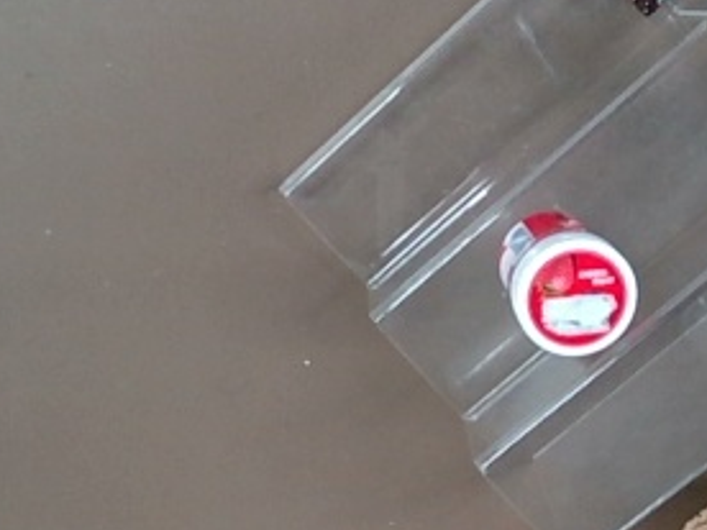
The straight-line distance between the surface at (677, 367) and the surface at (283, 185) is 10 inches.
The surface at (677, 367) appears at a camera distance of 22 inches.
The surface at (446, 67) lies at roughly 23 inches from the camera.
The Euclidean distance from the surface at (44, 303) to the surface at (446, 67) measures 11 inches.
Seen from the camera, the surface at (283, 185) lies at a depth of 24 inches.
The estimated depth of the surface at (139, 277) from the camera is 24 inches.
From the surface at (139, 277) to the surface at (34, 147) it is 4 inches.
